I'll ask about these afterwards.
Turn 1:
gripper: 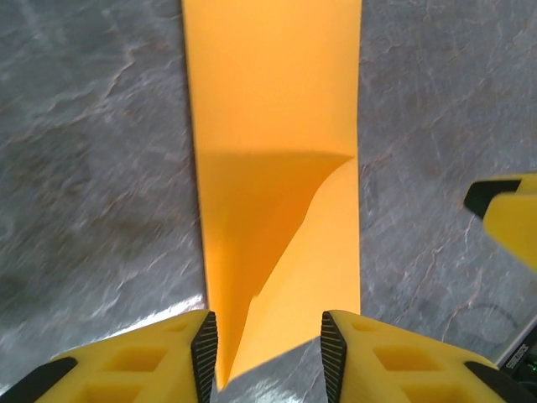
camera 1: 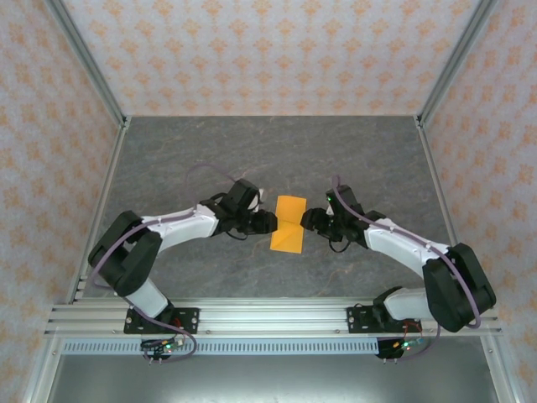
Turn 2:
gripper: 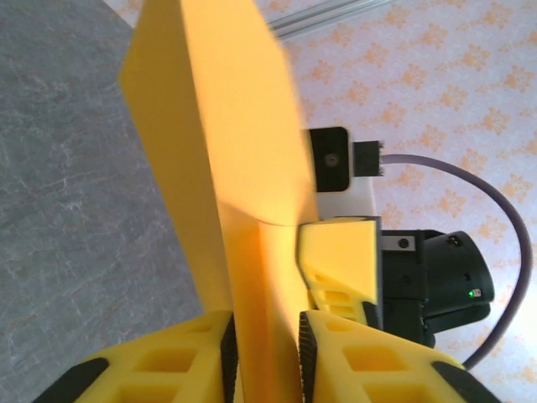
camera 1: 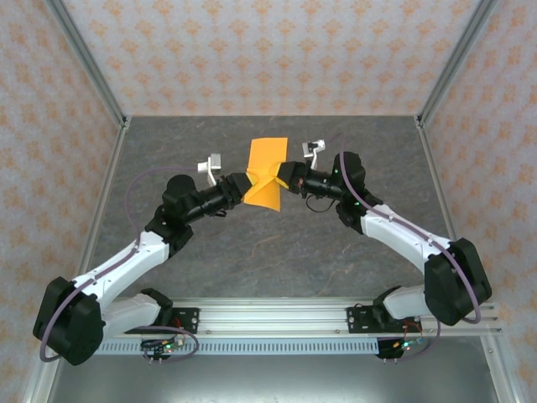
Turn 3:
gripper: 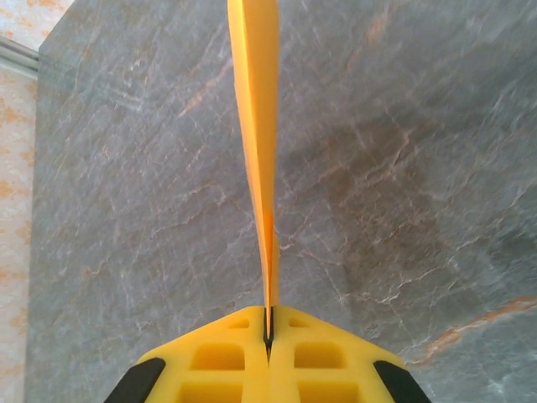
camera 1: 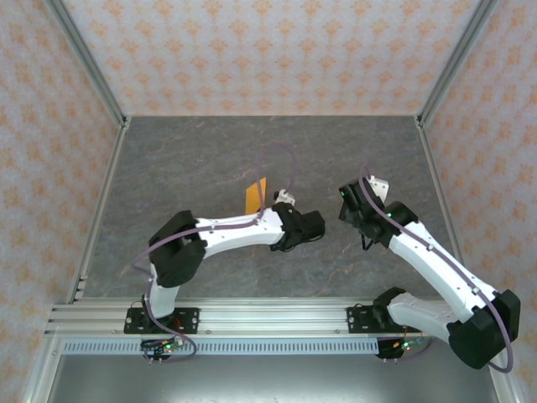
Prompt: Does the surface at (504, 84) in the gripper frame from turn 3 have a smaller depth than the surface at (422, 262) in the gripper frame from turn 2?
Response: Yes.

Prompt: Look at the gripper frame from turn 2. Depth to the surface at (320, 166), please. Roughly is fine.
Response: About 21 cm.

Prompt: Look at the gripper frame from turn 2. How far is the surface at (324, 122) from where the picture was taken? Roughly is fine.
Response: About 75 cm.

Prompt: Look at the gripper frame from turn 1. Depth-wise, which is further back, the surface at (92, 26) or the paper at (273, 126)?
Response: The paper at (273, 126).

